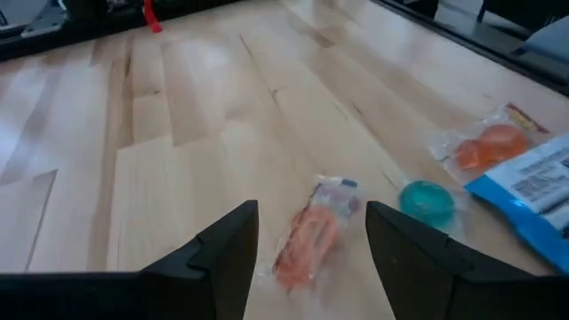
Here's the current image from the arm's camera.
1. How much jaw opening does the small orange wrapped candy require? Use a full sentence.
The span of the small orange wrapped candy from edge to edge is 2.7 centimeters.
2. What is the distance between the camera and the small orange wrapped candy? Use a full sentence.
Measured from the camera, the small orange wrapped candy is 15.0 centimeters away.
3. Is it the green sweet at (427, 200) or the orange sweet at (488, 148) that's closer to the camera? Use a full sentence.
Comparing the green sweet at (427, 200) with the orange sweet at (488, 148), the nearer to the camera is the green sweet.
